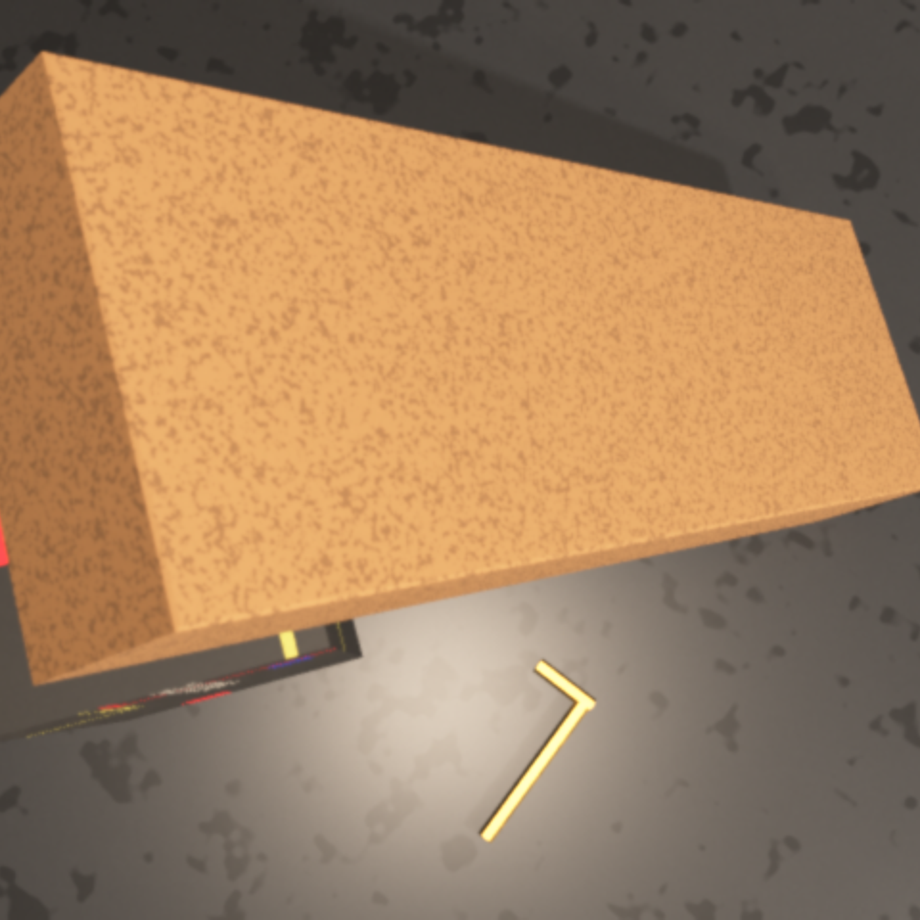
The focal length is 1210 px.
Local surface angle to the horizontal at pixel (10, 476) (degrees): 45
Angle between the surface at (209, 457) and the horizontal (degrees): 45
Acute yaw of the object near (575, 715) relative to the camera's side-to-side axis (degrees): 53
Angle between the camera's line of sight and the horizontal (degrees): 80
